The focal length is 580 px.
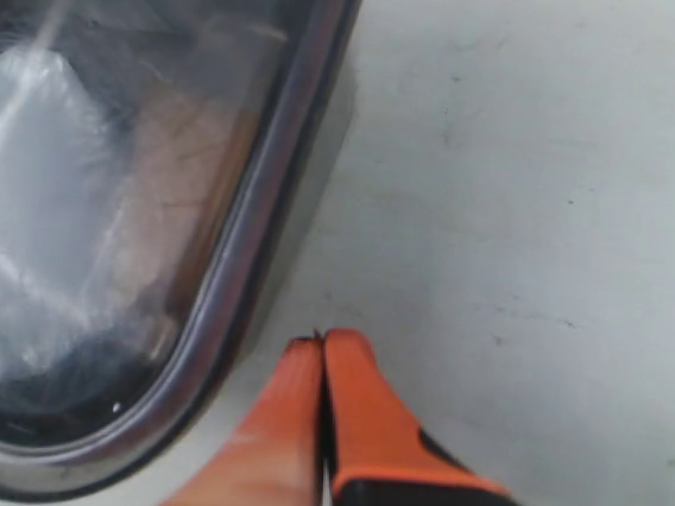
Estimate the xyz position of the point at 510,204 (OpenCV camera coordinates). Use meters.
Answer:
(0.051, -0.014, 0.176)

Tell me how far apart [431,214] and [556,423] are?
0.07 metres

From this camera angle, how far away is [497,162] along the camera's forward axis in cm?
17.8

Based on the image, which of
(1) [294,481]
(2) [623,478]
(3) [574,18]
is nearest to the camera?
(1) [294,481]

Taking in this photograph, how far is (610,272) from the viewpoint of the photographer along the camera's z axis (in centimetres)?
16.7

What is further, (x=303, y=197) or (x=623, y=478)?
(x=303, y=197)

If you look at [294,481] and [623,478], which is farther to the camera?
[623,478]

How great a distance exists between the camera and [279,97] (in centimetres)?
11.4

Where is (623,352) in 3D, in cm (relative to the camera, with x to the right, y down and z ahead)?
(7.7, 2.7, 16.3)

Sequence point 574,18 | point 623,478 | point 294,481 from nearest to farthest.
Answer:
point 294,481 < point 623,478 < point 574,18

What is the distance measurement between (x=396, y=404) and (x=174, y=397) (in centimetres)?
4.7

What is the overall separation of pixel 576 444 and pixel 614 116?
0.09 m

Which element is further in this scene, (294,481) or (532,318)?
(532,318)

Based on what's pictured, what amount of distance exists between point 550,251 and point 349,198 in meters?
0.06

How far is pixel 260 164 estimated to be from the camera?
113 mm

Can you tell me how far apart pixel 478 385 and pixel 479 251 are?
0.04 metres

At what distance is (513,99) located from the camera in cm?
18.1

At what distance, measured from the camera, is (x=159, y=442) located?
11.5 centimetres

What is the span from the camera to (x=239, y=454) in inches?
3.04

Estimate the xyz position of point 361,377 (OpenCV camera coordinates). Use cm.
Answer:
(0.4, 2.0, 9.7)

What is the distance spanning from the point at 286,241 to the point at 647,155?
109 mm

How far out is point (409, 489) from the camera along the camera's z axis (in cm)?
6.8

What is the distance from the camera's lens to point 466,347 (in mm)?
172
